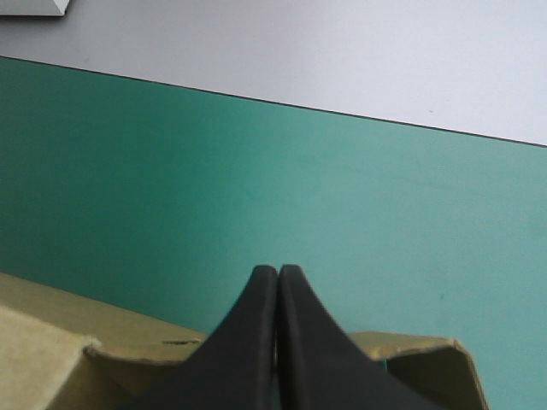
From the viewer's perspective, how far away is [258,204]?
1.085ft

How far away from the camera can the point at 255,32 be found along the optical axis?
40.5 cm

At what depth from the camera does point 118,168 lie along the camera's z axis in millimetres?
354

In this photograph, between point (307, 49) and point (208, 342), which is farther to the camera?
point (307, 49)

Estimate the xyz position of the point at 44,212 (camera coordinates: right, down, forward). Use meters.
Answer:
(-0.183, 0.022, 0.342)

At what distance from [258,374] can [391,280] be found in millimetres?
248

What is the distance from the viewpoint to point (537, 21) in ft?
1.264

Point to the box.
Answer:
(52, 334)

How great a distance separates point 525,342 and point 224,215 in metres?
0.223

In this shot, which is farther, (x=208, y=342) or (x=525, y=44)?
(x=525, y=44)

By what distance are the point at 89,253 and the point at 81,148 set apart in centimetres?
9.7

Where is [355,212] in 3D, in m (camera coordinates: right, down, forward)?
(0.064, 0.021, 0.322)

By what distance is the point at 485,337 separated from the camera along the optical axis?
11.00 inches

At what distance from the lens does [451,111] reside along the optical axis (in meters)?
0.352

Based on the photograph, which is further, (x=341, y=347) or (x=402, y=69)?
(x=402, y=69)

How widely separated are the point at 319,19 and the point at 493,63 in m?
0.161

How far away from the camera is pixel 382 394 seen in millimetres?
63

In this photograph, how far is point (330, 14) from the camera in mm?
408
